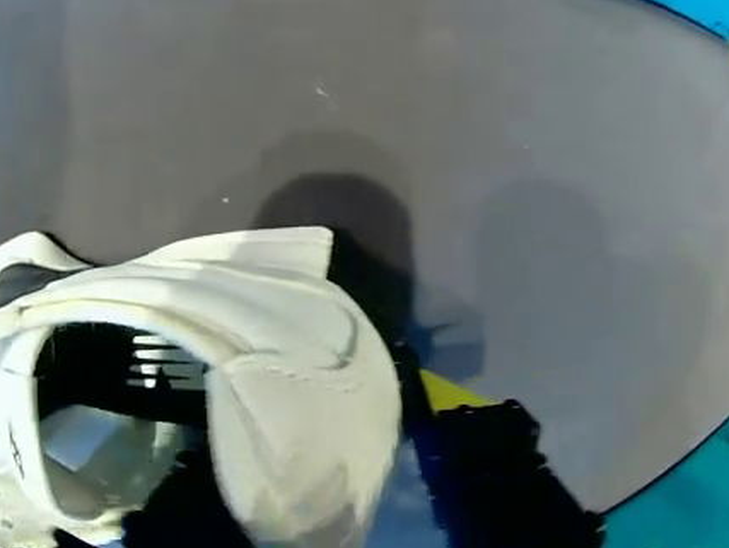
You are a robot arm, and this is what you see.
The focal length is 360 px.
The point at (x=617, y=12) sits 14.2cm from the camera.
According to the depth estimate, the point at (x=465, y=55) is 14.1cm from the camera.
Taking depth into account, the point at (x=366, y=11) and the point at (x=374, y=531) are 28.2cm apart.
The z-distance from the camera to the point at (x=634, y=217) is 16.3cm.
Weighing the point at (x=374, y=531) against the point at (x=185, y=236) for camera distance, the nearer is the point at (x=185, y=236).
